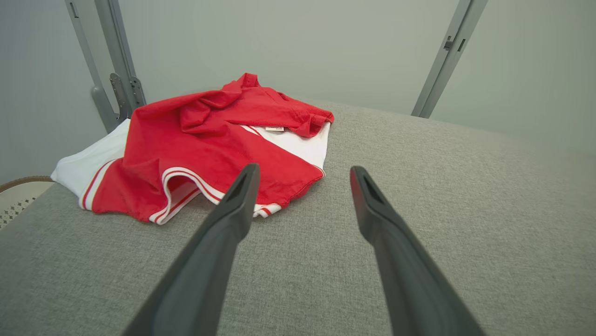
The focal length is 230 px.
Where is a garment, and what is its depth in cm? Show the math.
Location: (200, 144)
Opposite edges: (78, 202), (334, 120)
Size in pixels = √((334 − 78)² + (202 − 120)²) = 269 px
Physical size ≈ 28.9 cm
Distance = focal length × physical size / size in pixels = 230 × 28.9 / 269 = 24.7 cm
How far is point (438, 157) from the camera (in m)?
0.297
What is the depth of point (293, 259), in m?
0.173
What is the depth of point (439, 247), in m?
0.194
